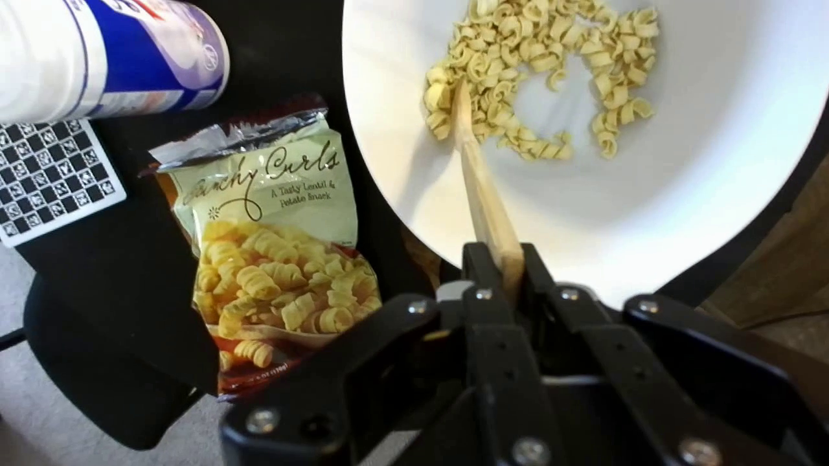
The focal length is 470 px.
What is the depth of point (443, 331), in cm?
12.1
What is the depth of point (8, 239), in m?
0.62
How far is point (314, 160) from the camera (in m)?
0.47
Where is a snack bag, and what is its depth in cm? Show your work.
Position in the image: (254, 180)
Edges: (197, 266), (356, 223)
Size in pixels = sqrt((356 - 197)^2 + (266 - 223)^2) = 165 px
Physical size: about 16.2 cm
Depth = focal length * physical size / size in pixels = 470 * 16.2 / 165 = 46.1 cm
